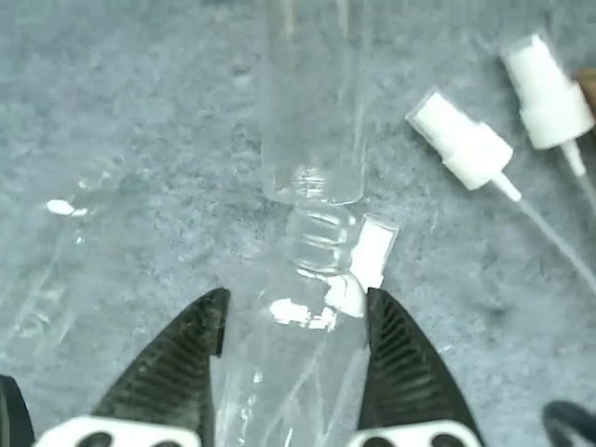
Can you tell how far the spot at x=33, y=242 is from the camera?
About 21.8 cm from the camera.
Can you tell how far the spot at x=24, y=203 is from the camera?
About 21.2 cm from the camera.
Can you tell how far the spot at x=123, y=295 is from the camera?
About 22.2 cm from the camera.
Can you tell how far the spot at x=374, y=193 is from the camera?
About 19.5 cm from the camera.
Can you tell how far the spot at x=316, y=101 is from the camera?
About 18.5 cm from the camera.
Can you tell how far the spot at x=531, y=233 is from the camera?
About 19.3 cm from the camera.
Give the depth of the spot at x=159, y=94 relative to the camera.
19.0 cm.
Measure how far the spot at x=159, y=94 and the spot at x=531, y=233 are from each other.
Close to 18.0 cm.
